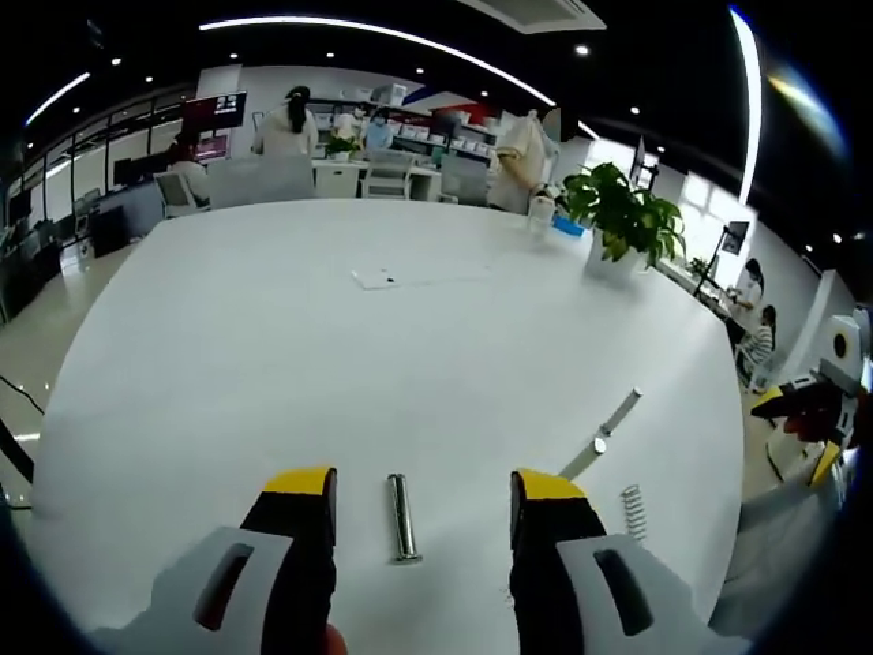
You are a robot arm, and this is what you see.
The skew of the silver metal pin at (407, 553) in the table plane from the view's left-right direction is 79 degrees.
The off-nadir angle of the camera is 57 degrees.
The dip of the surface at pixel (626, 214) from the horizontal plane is 89 degrees.
